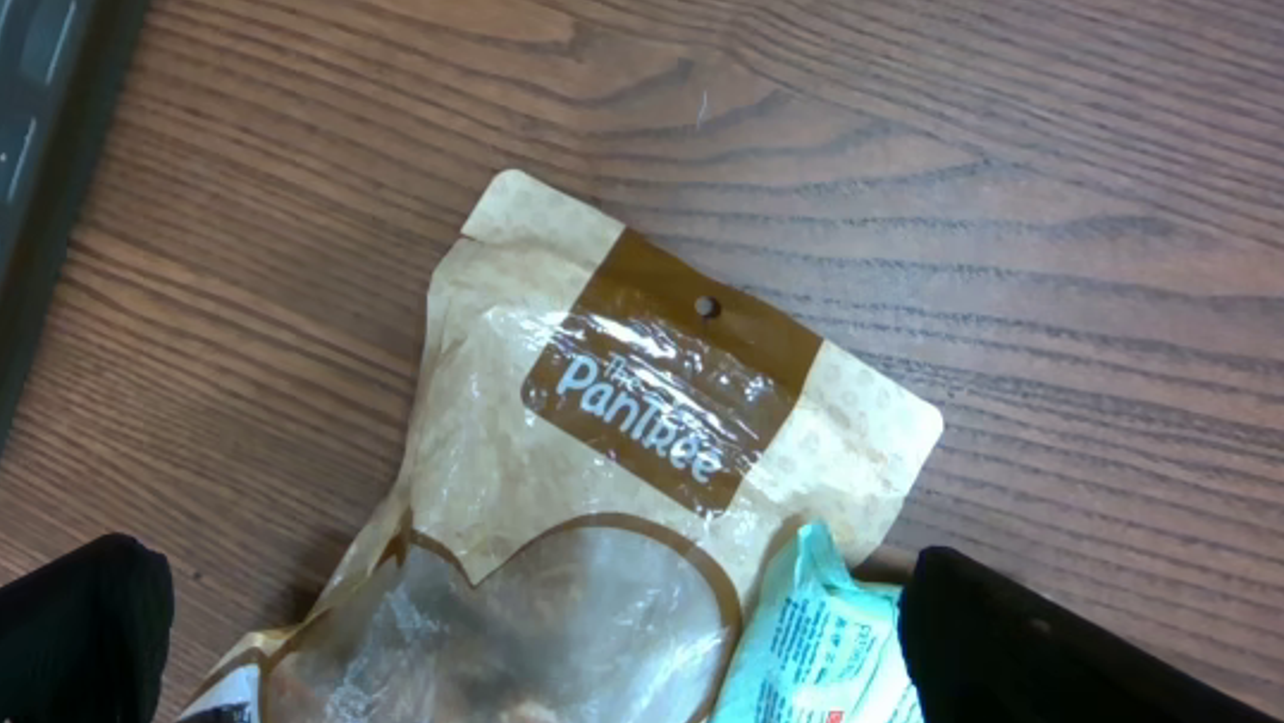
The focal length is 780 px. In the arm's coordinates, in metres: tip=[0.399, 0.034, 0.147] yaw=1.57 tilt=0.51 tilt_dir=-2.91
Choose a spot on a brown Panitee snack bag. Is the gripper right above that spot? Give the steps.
Brown Panitee snack bag: at (645, 425)
Going straight down, the gripper lands at: (582, 443)
Error right in the image ≈ 0.018 m
Error up in the image ≈ 0.005 m
Image right, in the arm's axes = (cos(yaw), sin(yaw)) = (cos(1.57), sin(1.57)) = (0.001, 1.000)
Image up, in the arm's axes = (-sin(yaw), cos(yaw)) = (-1.000, 0.001)
Move = error right × image right + error up × image up = 0.018 × (0.001, 1.000) + 0.005 × (-1.000, 0.001) = (-0.005, 0.018) m
New position = tip + move = (0.399, 0.034) + (-0.005, 0.018) = (0.394, 0.052) m
Distance to move = √((-0.005)² + 0.018²) = 0.019 m
Lined up (within 0.02 m)? 0.019 < 0.02, so yes
